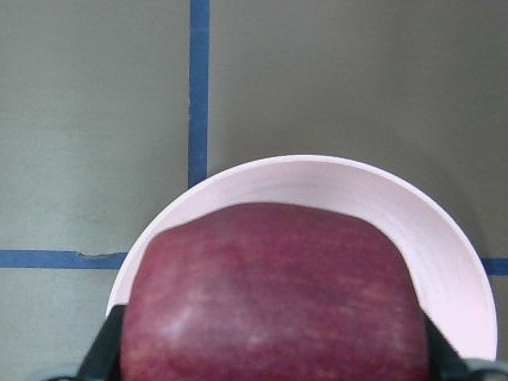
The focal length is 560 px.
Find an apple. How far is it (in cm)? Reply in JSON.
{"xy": [275, 343], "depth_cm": 11.6}
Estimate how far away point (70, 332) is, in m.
0.308
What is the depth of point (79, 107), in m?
0.287
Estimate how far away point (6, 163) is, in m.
0.292
